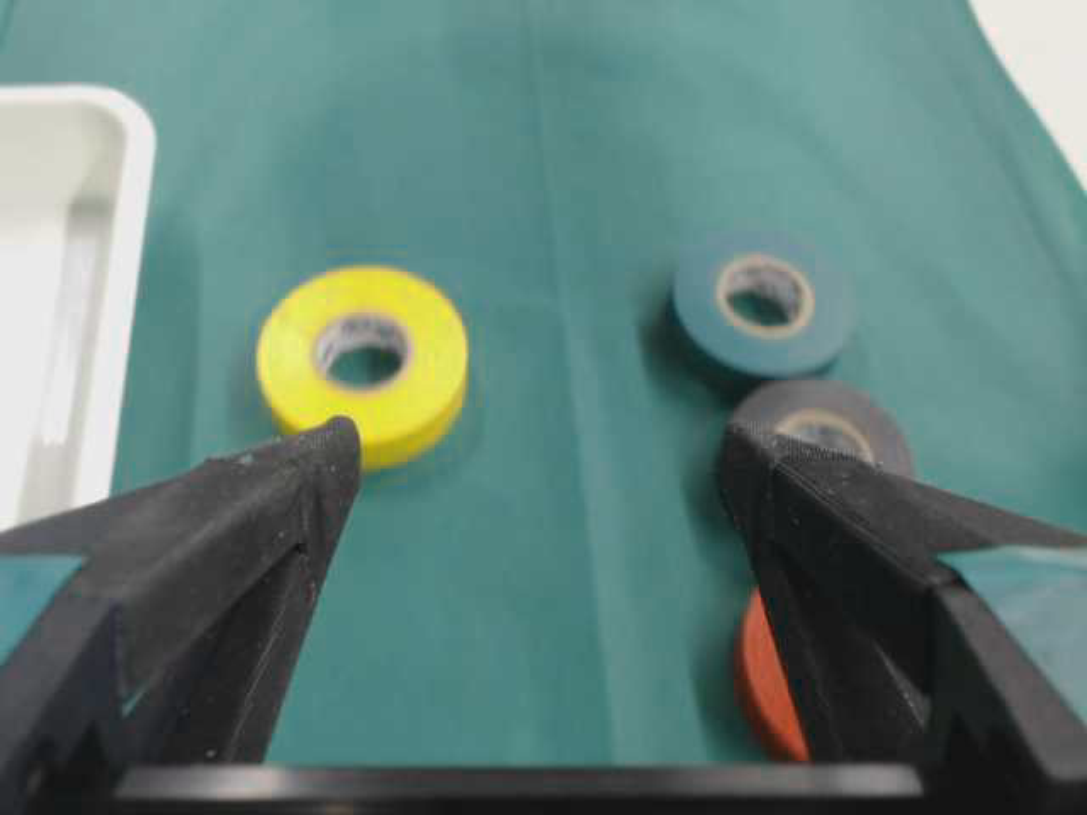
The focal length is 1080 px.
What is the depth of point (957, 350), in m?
0.432
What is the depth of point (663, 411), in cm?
40.8
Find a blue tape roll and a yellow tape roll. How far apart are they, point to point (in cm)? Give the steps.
Blue tape roll: at (765, 267), depth: about 42.6 cm
Yellow tape roll: at (357, 306), depth: about 40.2 cm
Difference across the image: about 15.8 cm
Depth difference = 42.6 - 40.2 = 2.4 cm
Total distance = sqrt(difference across the image^2 + depth difference^2) = sqrt(15.8^2 + 2.4^2) = 16.0 cm
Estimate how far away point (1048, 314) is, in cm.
44.4
